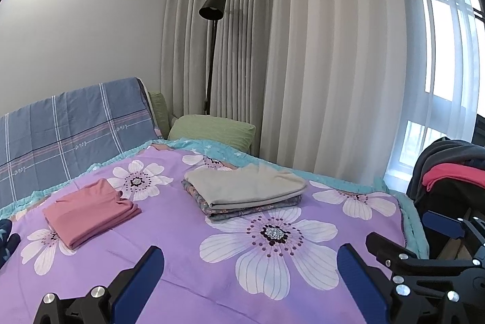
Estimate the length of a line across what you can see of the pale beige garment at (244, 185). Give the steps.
True span ~ 23.9 cm
Endpoints: (196, 189), (305, 182)
Apparent span = sqrt((305 - 196)**2 + (189 - 182)**2) = 109 px
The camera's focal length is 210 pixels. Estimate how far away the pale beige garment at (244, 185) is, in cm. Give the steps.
Depth = focal length * true span / apparent span = 210 * 23.9 / 109 = 46.0 cm
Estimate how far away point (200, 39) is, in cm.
106.4
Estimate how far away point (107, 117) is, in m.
0.888
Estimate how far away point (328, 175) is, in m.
0.980
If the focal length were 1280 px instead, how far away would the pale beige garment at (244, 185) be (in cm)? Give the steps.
Depth = focal length * true span / apparent span = 1280 * 23.9 / 109 = 280.7 cm
